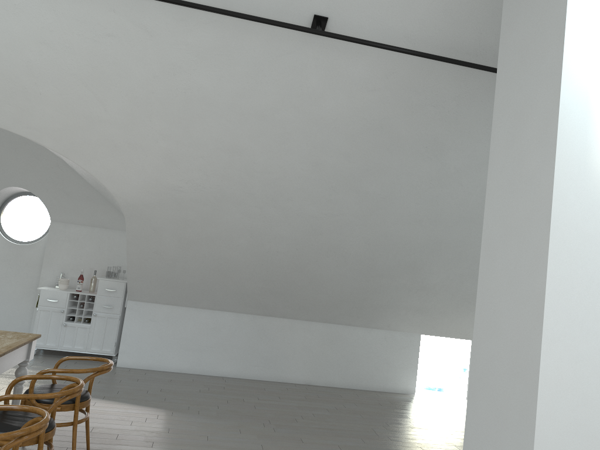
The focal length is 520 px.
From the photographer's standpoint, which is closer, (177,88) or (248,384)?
(177,88)

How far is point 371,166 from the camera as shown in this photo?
539cm

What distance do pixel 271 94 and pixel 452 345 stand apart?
59.3 feet

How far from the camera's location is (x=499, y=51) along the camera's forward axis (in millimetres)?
3680

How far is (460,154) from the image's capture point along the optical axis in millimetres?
5278

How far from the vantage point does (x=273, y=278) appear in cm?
685

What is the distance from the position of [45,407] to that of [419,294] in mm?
4902

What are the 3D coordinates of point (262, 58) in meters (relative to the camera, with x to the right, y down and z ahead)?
(-0.32, -1.29, 4.45)

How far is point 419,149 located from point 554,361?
282cm

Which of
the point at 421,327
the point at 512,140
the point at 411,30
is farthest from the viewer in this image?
the point at 421,327

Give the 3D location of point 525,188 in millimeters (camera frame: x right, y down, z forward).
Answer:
(1358, -127, 3132)

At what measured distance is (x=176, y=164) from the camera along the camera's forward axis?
5.35m

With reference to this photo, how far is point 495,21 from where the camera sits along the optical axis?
4213 mm

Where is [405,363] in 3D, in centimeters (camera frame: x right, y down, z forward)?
(161, 234, 790)

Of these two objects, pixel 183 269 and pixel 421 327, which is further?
pixel 421 327

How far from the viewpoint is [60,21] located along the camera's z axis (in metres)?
4.19

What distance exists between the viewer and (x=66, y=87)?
15.3ft

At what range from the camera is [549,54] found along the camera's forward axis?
10.1ft

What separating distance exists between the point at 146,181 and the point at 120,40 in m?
1.65

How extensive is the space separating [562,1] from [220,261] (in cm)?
475

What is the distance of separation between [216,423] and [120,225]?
3.80 metres

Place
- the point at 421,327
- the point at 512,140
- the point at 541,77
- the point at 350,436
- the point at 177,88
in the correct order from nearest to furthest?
the point at 541,77, the point at 512,140, the point at 177,88, the point at 350,436, the point at 421,327

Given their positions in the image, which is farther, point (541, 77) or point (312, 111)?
point (312, 111)
